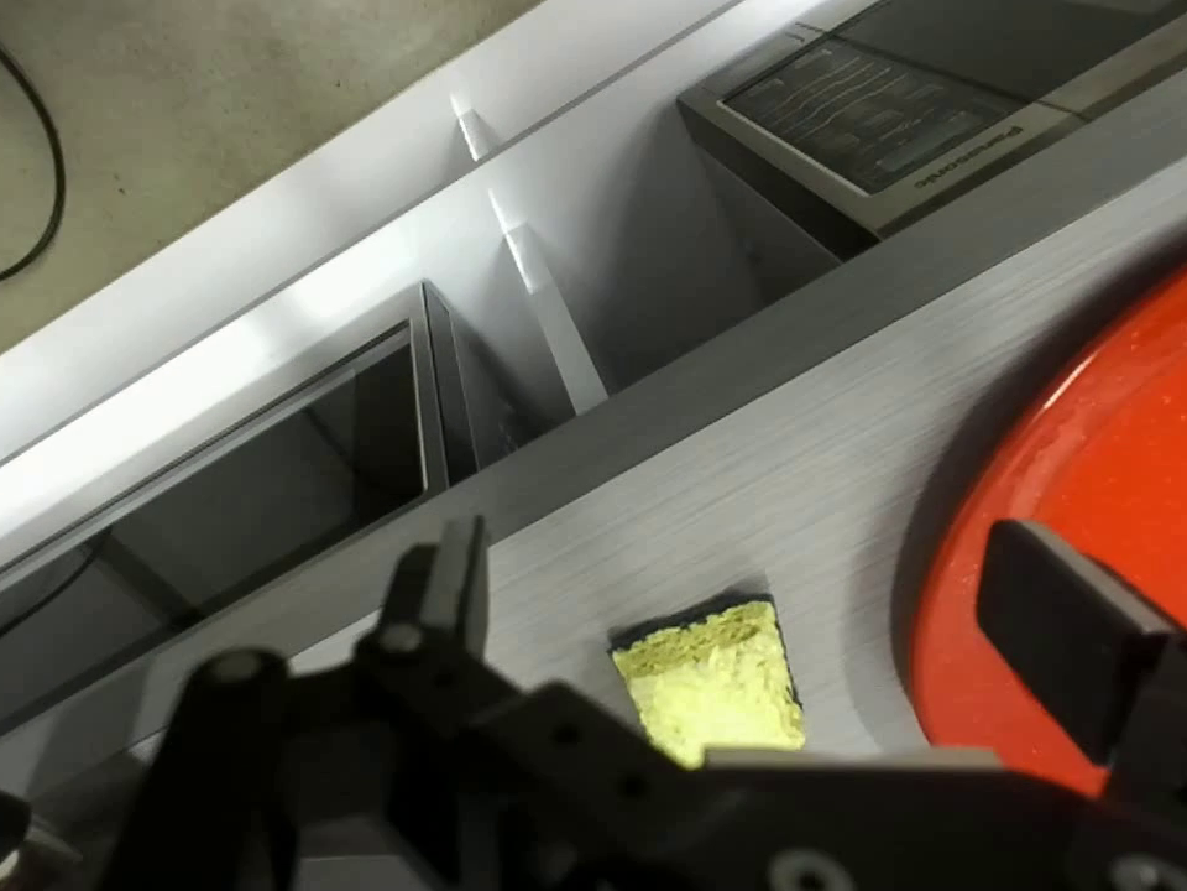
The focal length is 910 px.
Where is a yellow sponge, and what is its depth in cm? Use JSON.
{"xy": [702, 663], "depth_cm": 27.8}
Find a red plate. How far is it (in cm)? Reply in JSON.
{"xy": [1176, 456], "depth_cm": 28.2}
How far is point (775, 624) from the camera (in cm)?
28.1
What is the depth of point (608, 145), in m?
0.632
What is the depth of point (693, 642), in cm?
28.0
